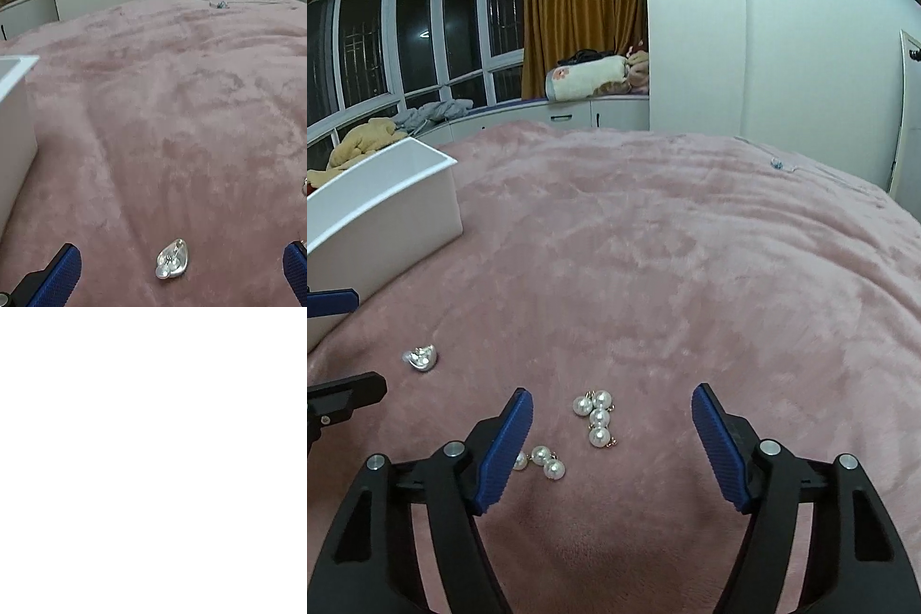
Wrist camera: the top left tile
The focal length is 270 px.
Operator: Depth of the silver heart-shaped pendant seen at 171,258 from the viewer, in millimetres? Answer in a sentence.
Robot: In camera coordinates, the silver heart-shaped pendant seen at 171,258 has a depth of 165mm.
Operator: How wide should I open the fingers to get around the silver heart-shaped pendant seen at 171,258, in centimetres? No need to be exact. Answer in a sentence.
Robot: The real width of the silver heart-shaped pendant seen at 171,258 is roughly 2cm.
